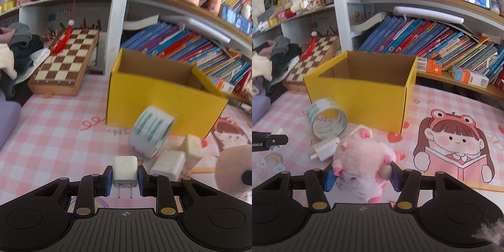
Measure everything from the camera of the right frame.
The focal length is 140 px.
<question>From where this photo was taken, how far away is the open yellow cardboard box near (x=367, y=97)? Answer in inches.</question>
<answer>Estimated at 11 in.</answer>
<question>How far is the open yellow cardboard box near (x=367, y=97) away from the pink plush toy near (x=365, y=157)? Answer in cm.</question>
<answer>They're about 19 cm apart.</answer>
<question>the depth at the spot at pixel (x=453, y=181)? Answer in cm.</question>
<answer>The spot at pixel (x=453, y=181) sits about 8 cm away.</answer>
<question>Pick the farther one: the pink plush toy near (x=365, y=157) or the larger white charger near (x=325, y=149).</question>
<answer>My answer is the larger white charger.</answer>
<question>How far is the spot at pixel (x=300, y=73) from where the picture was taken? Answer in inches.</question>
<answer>18 in or so.</answer>
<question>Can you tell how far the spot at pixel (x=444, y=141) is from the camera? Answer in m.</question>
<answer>It's 0.30 m away.</answer>
